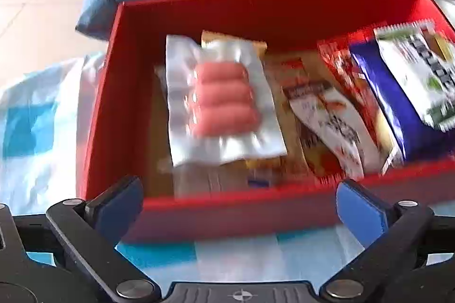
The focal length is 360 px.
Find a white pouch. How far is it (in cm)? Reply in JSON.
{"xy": [265, 142], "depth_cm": 21.5}
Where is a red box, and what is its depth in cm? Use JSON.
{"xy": [291, 17], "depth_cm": 30.8}
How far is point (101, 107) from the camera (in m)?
0.218
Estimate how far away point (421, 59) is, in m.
0.221
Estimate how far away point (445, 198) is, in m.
0.227
